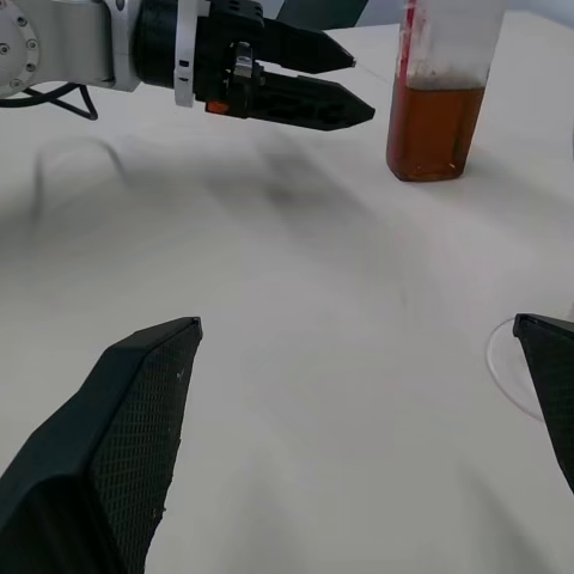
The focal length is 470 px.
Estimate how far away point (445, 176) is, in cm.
35.0
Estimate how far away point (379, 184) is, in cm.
34.5
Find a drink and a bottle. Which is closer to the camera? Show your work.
Drink: pixel (433, 122), depth ≈ 32.4 cm
Bottle: pixel (450, 36), depth ≈ 29.1 cm
Compare the depths: 29.1 < 32.4
Closer to the camera: bottle
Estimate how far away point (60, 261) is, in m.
0.277
